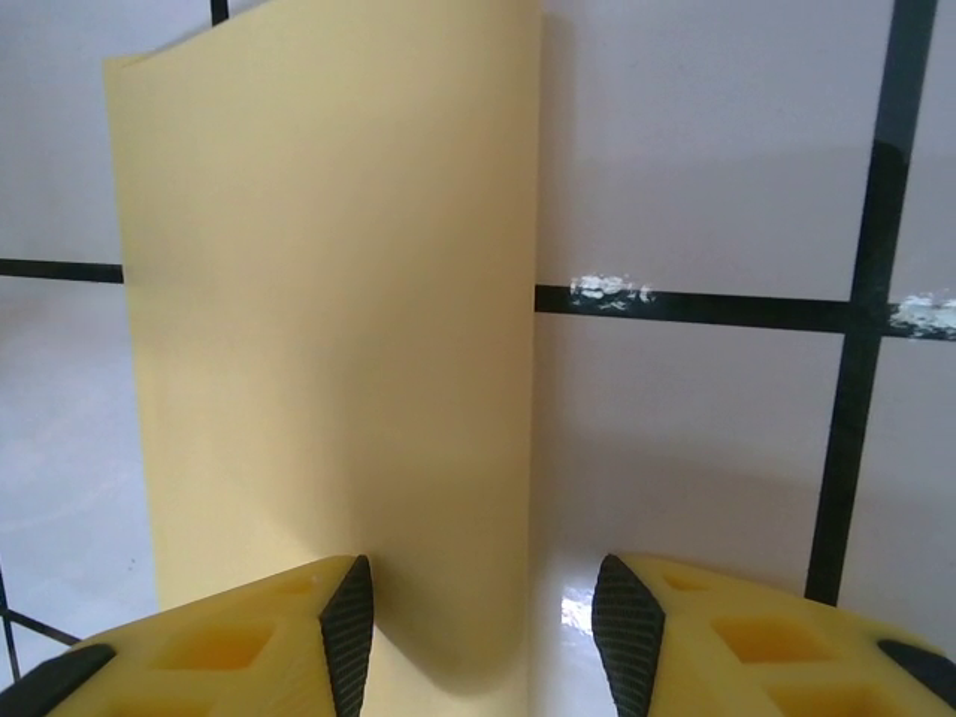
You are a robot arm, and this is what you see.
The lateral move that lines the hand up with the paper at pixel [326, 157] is 2.6 cm to the left.
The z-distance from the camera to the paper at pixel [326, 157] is 9.1 cm.
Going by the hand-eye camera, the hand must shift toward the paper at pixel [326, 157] up.
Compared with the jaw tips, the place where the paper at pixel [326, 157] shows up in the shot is higher.
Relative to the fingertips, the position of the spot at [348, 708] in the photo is lower.
